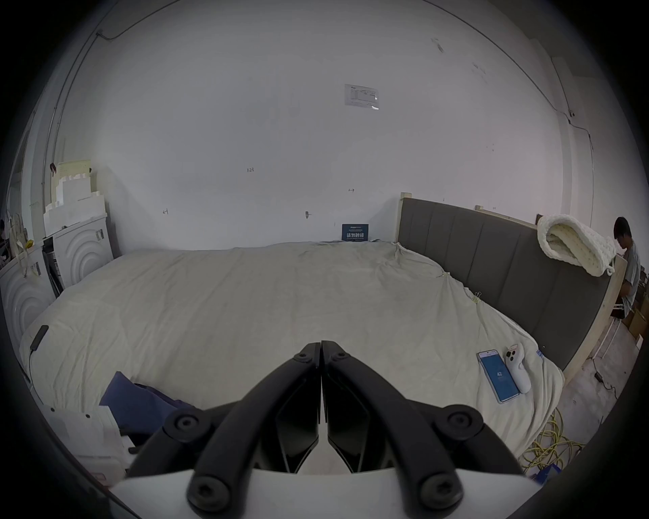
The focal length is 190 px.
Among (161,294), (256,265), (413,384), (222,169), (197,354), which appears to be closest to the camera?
(413,384)

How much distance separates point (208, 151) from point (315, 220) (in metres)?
0.81

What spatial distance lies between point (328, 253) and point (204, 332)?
68.4 cm

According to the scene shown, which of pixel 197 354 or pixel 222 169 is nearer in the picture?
pixel 197 354

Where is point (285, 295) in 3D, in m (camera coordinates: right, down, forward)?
(-0.128, 0.114, 0.610)

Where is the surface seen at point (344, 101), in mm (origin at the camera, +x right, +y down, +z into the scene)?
(121, -976, 915)

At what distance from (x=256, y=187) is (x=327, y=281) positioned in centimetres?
74.7

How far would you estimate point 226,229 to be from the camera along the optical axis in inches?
43.46

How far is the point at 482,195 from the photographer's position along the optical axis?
126.0 centimetres

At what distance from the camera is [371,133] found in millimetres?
1014

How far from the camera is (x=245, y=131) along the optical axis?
90.9 cm

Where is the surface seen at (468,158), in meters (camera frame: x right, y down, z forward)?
(1.164, -0.819, 1.129)

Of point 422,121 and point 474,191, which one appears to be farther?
point 474,191

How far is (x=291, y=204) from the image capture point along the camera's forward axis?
3.673ft

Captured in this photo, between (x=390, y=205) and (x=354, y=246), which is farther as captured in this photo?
(x=390, y=205)

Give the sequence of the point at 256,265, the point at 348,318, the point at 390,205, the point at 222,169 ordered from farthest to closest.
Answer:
the point at 390,205, the point at 222,169, the point at 256,265, the point at 348,318

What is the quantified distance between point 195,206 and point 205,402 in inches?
45.28

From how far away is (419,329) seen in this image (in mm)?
446

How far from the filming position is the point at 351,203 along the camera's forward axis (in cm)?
116.9

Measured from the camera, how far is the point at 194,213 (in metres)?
1.03

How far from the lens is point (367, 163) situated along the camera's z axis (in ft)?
3.56

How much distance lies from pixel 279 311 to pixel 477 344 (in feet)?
1.81

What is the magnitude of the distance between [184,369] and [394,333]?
1.656ft
